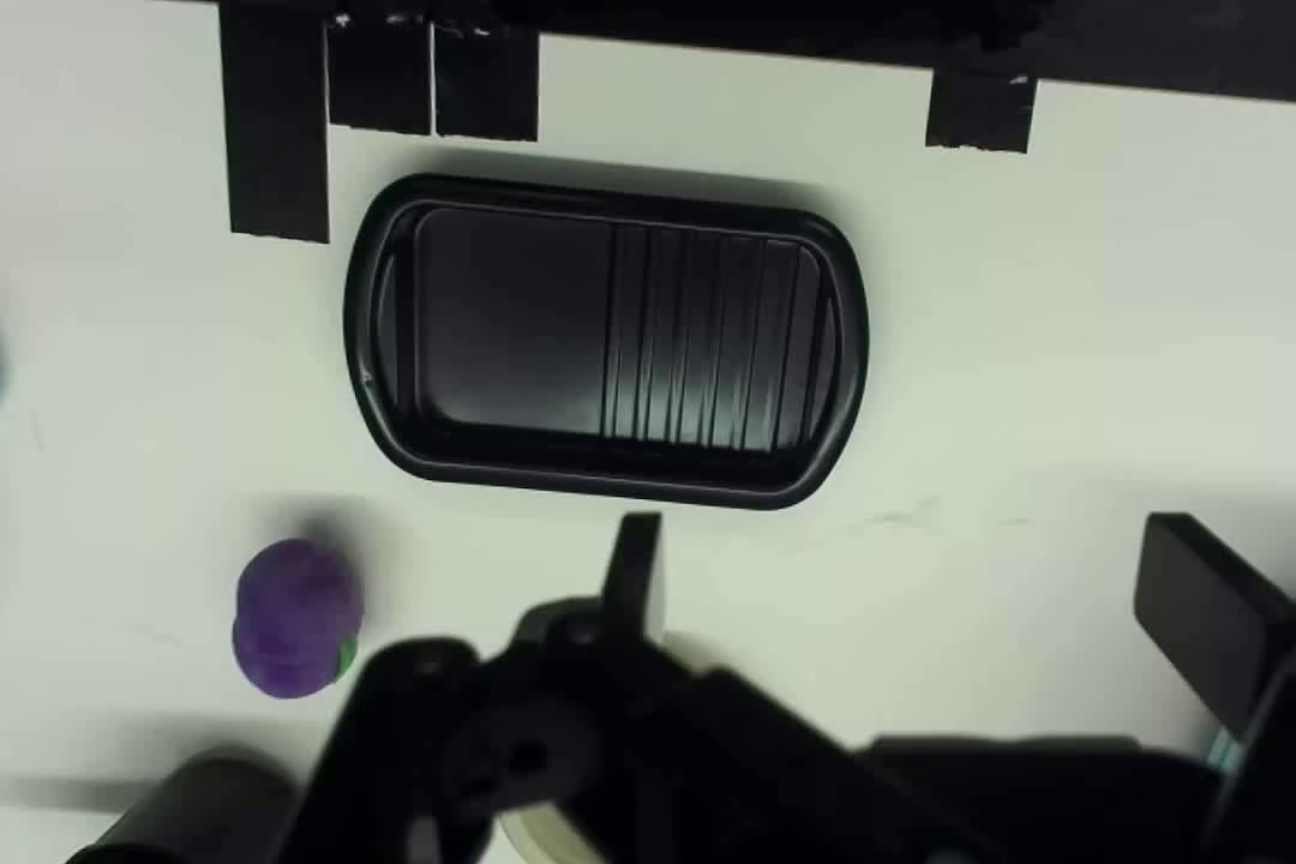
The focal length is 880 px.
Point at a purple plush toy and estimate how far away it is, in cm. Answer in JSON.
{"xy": [297, 618], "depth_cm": 44.8}
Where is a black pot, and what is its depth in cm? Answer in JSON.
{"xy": [210, 810], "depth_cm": 49.8}
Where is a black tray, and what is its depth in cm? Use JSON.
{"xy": [511, 323], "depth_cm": 45.6}
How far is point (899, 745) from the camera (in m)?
0.097
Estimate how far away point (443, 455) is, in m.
0.458
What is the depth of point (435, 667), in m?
0.105
